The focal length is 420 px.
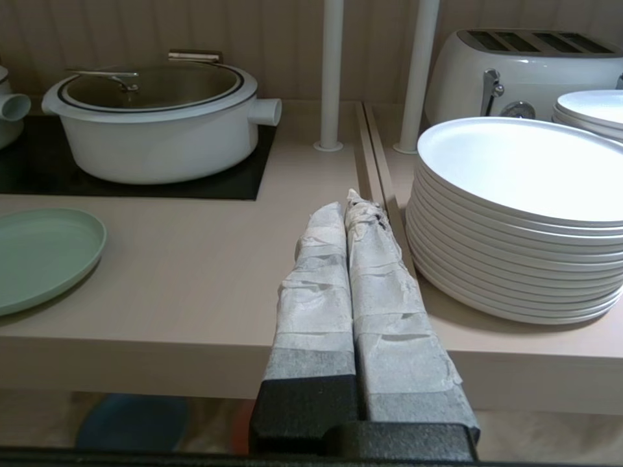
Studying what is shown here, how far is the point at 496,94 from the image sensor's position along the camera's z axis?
2.056 feet

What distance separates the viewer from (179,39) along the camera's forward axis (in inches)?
33.44

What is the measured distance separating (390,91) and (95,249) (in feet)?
2.195

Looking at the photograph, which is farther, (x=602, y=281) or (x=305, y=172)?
(x=305, y=172)

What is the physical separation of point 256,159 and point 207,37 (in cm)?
33.7

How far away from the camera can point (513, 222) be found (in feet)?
1.112

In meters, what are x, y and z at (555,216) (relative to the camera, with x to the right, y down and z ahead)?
(0.189, -0.013, 0.322)

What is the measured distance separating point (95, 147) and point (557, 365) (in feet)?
2.004

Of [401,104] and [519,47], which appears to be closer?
[519,47]

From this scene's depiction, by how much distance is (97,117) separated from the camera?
0.542m

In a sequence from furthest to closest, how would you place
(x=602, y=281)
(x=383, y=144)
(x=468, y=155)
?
(x=383, y=144) → (x=468, y=155) → (x=602, y=281)

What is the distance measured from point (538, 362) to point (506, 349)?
0.031m

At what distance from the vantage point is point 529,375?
37.5 cm

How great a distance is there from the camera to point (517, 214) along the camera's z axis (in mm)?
332

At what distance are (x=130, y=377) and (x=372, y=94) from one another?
2.404 ft

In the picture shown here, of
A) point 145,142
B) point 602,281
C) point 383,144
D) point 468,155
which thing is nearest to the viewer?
point 602,281

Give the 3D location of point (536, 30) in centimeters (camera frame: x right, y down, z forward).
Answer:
(41.5, -37.4, 76.6)

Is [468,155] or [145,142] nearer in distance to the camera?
[468,155]

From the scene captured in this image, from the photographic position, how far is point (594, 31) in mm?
811

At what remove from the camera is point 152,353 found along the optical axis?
15.12 inches

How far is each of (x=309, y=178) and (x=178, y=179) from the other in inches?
7.71

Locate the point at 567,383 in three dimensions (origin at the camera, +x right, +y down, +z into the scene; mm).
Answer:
(235, 138, 380)

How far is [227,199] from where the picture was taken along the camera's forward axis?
593 millimetres
